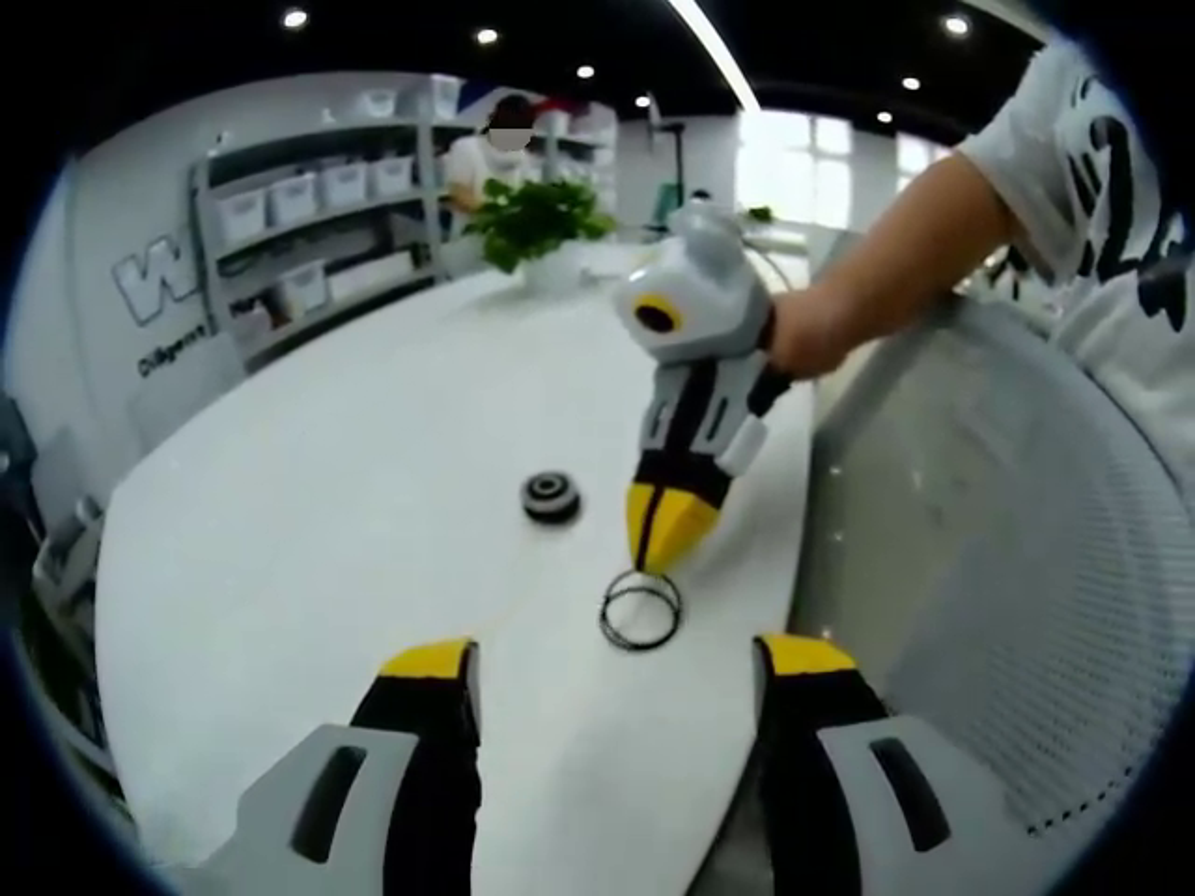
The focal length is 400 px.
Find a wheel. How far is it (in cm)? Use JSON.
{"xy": [549, 497], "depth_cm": 27.2}
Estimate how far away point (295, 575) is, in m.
0.230
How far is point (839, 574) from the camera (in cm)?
24.3
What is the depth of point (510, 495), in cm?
30.3
